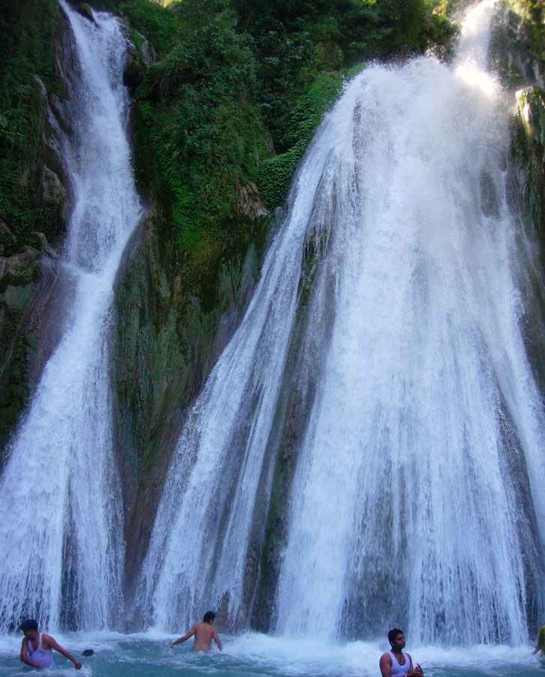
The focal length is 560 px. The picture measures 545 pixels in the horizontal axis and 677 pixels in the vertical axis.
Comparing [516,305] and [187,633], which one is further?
[516,305]

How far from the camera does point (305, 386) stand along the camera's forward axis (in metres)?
11.2

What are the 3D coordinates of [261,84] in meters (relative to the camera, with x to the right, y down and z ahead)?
(-0.37, -8.73, 19.19)

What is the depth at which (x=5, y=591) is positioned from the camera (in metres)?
9.69

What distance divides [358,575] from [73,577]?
16.8 feet

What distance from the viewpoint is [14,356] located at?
474 inches

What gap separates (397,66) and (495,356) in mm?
12630

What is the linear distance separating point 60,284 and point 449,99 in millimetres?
12920

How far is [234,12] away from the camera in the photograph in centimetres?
2056

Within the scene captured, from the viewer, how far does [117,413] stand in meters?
12.0

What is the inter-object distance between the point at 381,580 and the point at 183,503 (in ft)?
13.1

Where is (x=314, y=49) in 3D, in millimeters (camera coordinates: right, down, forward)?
(1496, -10366, 20062)

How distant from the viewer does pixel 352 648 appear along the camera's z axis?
343 inches

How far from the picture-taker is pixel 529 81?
1820 centimetres

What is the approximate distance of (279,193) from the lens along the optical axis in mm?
15781

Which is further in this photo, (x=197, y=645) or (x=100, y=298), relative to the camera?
(x=100, y=298)

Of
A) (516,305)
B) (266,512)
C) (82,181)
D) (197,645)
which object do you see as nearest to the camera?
(197,645)

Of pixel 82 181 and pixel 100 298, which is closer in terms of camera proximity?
pixel 100 298

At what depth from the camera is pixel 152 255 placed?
14.0m

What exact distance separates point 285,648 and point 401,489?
3.27m

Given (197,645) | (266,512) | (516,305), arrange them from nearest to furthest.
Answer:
(197,645)
(266,512)
(516,305)

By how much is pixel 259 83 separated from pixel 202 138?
481 centimetres

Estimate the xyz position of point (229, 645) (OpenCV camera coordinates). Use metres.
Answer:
(-0.68, 4.86, 8.84)
